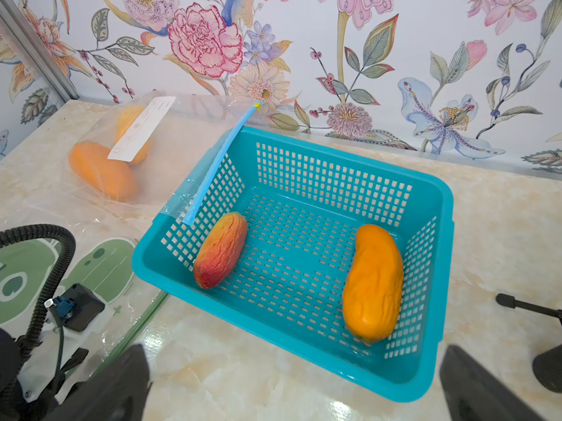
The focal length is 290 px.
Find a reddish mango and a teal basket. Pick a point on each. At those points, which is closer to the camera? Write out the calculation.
Reddish mango: at (220, 249), depth ≈ 40.9 cm
Teal basket: at (447, 240), depth ≈ 34.4 cm
Compare the depths: 34.4 < 40.9
Closer: teal basket
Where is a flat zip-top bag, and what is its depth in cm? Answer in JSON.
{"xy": [6, 279], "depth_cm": 46.3}
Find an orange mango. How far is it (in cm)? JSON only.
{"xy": [374, 281], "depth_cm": 36.1}
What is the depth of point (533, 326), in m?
0.382
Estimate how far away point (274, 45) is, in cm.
51.2
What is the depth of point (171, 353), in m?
0.388
